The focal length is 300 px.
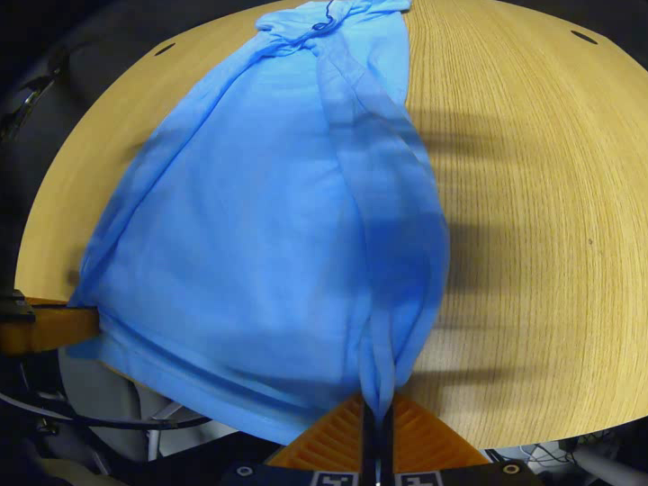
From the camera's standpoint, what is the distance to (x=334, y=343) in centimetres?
14.1

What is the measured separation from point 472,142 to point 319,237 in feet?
0.403

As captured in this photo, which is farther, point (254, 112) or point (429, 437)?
point (254, 112)

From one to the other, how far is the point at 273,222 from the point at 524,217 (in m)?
0.150

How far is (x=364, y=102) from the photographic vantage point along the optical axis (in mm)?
182

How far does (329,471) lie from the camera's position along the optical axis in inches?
2.47

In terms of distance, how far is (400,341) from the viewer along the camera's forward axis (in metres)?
0.132

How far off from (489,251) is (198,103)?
0.886 feet

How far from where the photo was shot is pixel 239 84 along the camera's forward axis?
0.226 meters

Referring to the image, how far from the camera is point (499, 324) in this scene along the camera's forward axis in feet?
0.413

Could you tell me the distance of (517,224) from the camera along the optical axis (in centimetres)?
13.9

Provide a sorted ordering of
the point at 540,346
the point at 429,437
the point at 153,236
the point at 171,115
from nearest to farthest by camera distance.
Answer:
the point at 429,437 < the point at 540,346 < the point at 153,236 < the point at 171,115

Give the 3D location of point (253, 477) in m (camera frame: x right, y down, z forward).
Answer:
(-0.027, 0.079, 0.059)

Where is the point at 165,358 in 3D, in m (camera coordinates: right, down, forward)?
(-0.113, 0.083, 0.162)

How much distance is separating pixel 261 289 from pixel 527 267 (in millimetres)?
152

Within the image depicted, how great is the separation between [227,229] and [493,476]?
191 millimetres

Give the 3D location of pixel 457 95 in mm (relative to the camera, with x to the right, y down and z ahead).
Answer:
(95, -133, 180)

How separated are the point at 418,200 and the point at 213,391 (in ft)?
0.578

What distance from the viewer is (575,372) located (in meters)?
0.102

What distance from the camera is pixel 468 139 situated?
0.165 m

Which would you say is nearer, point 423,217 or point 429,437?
point 429,437

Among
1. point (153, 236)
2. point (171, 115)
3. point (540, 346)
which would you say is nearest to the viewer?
point (540, 346)

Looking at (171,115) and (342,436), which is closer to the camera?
(342,436)
